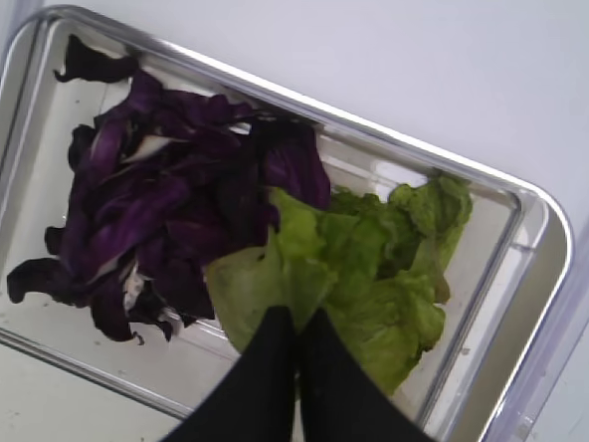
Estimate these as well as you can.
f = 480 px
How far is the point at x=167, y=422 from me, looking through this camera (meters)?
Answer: From the viewpoint of this photo, the point at x=167, y=422 is 0.257 m away.
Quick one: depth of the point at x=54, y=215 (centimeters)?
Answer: The point at x=54, y=215 is at a depth of 24.7 cm.
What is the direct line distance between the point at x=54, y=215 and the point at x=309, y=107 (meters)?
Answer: A string stretched from the point at x=54, y=215 to the point at x=309, y=107 would measure 0.141 m.
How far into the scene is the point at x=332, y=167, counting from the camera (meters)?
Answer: Relative to the camera, the point at x=332, y=167 sits at a depth of 0.227 m.
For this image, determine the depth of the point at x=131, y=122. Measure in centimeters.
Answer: The z-distance from the camera to the point at x=131, y=122 is 21.6 cm.
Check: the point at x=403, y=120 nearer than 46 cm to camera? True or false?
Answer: true
